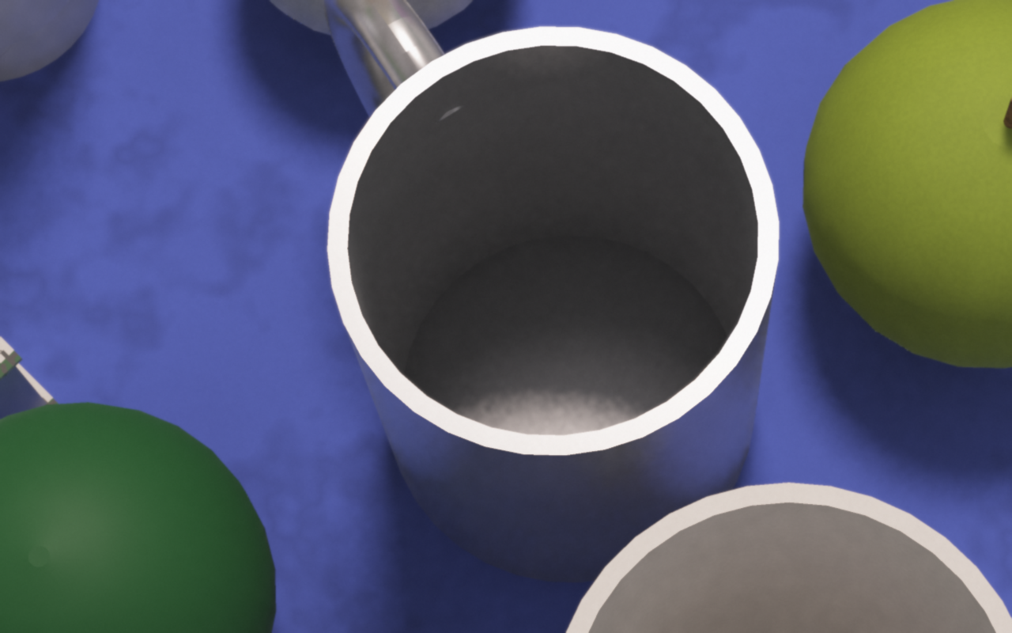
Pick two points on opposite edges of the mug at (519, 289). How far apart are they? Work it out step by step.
Real size ≈ 6.6 cm
Opposite edges: (334, 292), (773, 286)
Apparent size = √((773 - 334)² + (292 - 286)²) = 439 px
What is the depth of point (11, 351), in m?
0.47
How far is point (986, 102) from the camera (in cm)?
44.9
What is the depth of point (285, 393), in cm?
50.4
